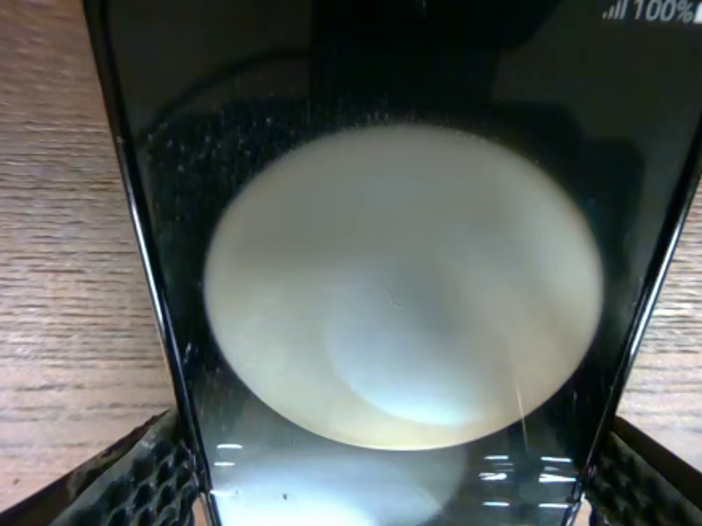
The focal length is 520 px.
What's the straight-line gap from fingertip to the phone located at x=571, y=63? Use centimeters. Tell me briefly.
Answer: Measured from the fingertips, the phone located at x=571, y=63 is 6.9 cm away.
